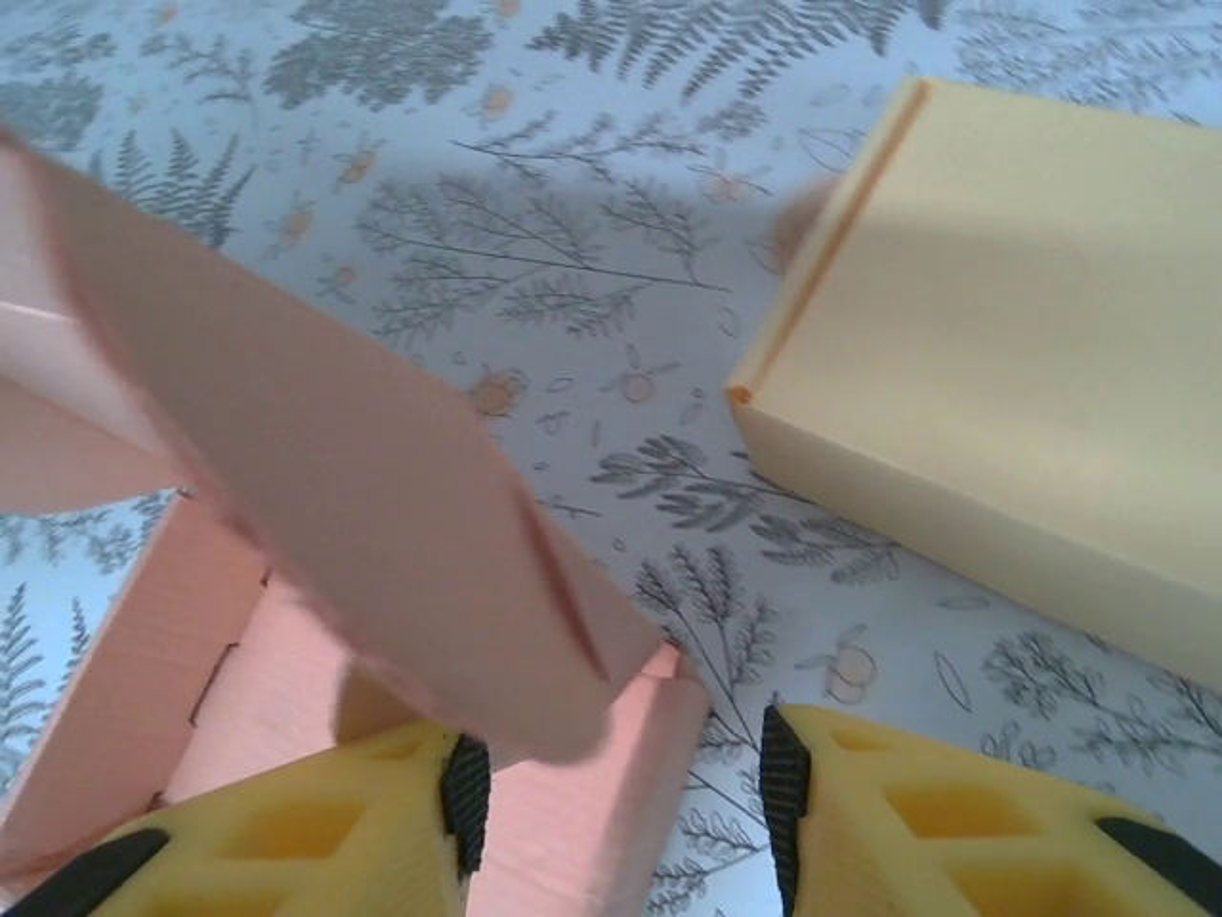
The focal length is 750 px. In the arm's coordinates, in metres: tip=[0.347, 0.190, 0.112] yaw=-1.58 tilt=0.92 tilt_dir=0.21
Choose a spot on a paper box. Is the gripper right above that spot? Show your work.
Paper box: pixel (982, 367)
Spot straight below the gripper: (739, 775)
Error right in the image ≈ 0.064 m
Error up in the image ≈ 0.075 m
Image right, in the arm's axes = (cos(yaw), sin(yaw)) = (cos(-1.58), sin(-1.58)) = (-0.009, -1.000)
Image up, in the arm's axes = (-sin(yaw), cos(yaw)) = (1.000, -0.009)
Move = error right × image right + error up × image up = 0.064 × (-0.009, -1.000) + 0.075 × (1.000, -0.009) = (0.074, -0.065) m
Target = tip + move = (0.347, 0.190) + (0.074, -0.065) = (0.421, 0.125) m
Length of the move = √(0.074² + (-0.065)²) = 0.098 m
Lined up (within 0.02 m)? 0.098 ≥ 0.02, so no
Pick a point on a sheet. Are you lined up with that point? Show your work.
Sheet: pixel (531, 191)
Spot straight below the gripper: (739, 775)
Error right in the image ≈ -0.057 m
Error up in the image ≈ 0.196 m
Image right, in the arm's axes = (cos(yaw), sin(yaw)) = (cos(-1.58), sin(-1.58)) = (-0.009, -1.000)
Image up, in the arm's axes = (-sin(yaw), cos(yaw)) = (1.000, -0.009)
Move = error right × image right + error up × image up = -0.057 × (-0.009, -1.000) + 0.196 × (1.000, -0.009) = (0.197, 0.055) m
Target = tip + move = (0.347, 0.190) + (0.197, 0.055) = (0.544, 0.245) m
Length of the move = √(0.197² + 0.055²) = 0.205 m
Lined up (within 0.02 m)? 0.205 ≥ 0.02, so no
